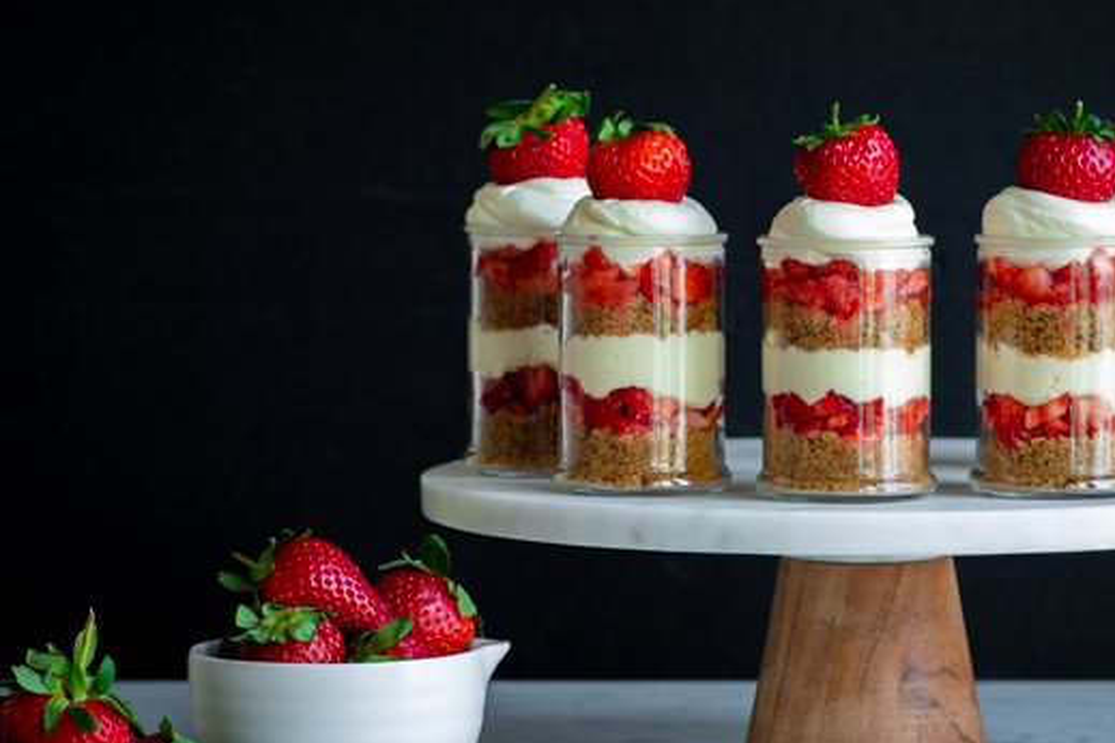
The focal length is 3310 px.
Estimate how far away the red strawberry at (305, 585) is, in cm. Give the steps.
Endpoints: (232, 556), (390, 613)
Actual size: about 5.5 cm
Apparent size = sqrt((390 - 232)^2 + (613 - 556)^2) = 168 px
Depth = focal length * actual size / apparent size = 3310 * 5.5 / 168 = 108.4 cm
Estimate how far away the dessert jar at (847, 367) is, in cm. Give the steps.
Endpoints: (849, 249), (849, 496)
Actual size: about 8.2 cm
Apparent size = 496 - 249 = 247 px
Depth = focal length * actual size / apparent size = 3310 * 8.2 / 247 = 109.9 cm
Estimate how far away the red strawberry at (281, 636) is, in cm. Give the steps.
Endpoints: (229, 639), (345, 645)
Actual size: about 3.8 cm
Apparent size = sqrt((345 - 229)^2 + (645 - 639)^2) = 116 px
Depth = focal length * actual size / apparent size = 3310 * 3.8 / 116 = 108.4 cm
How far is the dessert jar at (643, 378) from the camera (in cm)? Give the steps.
Endpoints: (641, 238), (641, 491)
Actual size: about 8.5 cm
Apparent size = 491 - 238 = 253 px
Depth = focal length * actual size / apparent size = 3310 * 8.5 / 253 = 111.2 cm
